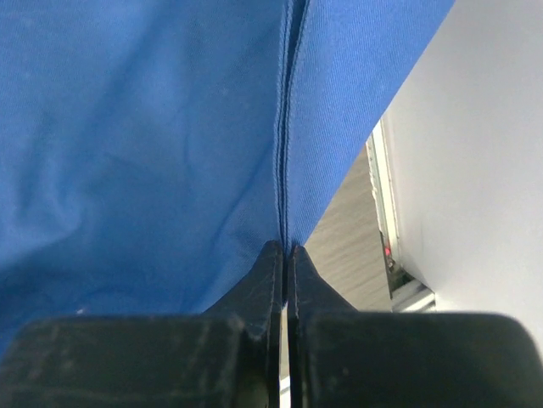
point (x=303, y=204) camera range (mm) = 135
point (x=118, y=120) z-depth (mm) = 194
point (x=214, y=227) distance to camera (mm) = 216
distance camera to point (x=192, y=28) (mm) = 186
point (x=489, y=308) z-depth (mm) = 305
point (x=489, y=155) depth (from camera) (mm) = 234
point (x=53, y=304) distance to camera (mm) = 216
